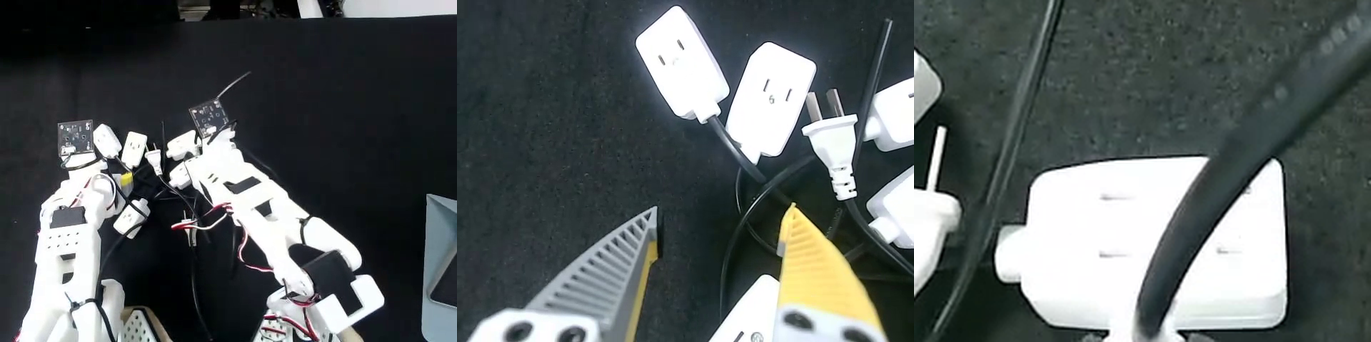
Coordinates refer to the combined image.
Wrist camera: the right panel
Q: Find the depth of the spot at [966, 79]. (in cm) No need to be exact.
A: 18
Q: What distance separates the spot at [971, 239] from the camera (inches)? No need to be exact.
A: 6
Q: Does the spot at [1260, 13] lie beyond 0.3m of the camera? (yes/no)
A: No.
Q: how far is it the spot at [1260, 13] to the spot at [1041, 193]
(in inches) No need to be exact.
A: 3
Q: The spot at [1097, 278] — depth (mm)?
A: 142
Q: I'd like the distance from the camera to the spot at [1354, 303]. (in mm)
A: 154
